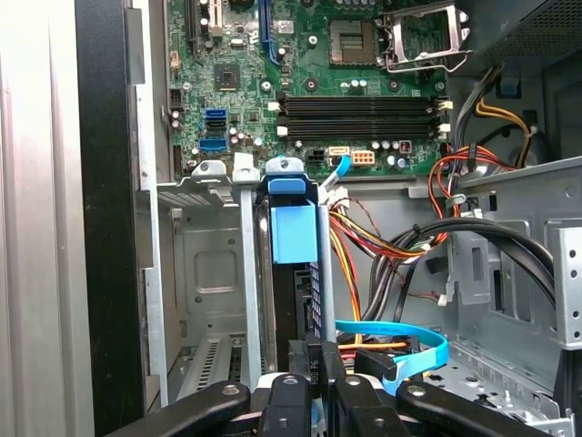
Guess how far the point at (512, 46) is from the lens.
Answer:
Roughly 11.3 inches from the viewpoint.
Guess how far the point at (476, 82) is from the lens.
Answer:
Roughly 13.4 inches from the viewpoint.
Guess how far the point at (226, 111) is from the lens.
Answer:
Roughly 12.0 inches from the viewpoint.
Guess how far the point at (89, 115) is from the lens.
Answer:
Roughly 5.5 inches from the viewpoint.
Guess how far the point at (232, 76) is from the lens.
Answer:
Roughly 12.0 inches from the viewpoint.
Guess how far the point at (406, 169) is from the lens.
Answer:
Roughly 12.7 inches from the viewpoint.
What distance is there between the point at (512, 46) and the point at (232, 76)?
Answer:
Roughly 9.1 inches.
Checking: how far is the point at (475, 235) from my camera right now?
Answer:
11.2 inches, roughly.
